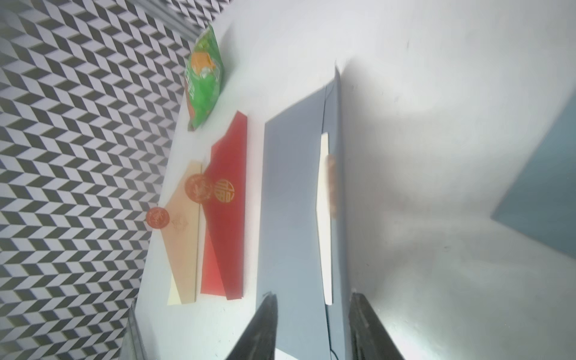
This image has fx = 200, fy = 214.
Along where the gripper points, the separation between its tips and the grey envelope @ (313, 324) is 1.2 in.
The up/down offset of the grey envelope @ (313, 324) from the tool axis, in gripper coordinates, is 2.6 in down.
